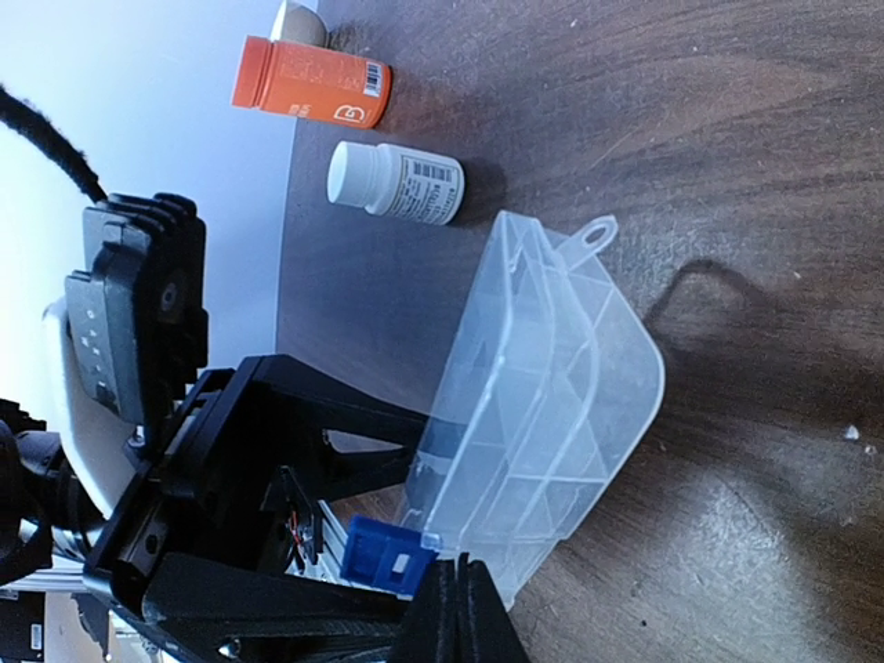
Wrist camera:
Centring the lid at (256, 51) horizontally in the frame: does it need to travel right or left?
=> Right.
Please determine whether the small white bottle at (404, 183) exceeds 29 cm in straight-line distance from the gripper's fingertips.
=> No.
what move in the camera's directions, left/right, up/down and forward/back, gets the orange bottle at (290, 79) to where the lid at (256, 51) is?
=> 2.1 cm to the left / 1.6 cm up / 1.5 cm back.
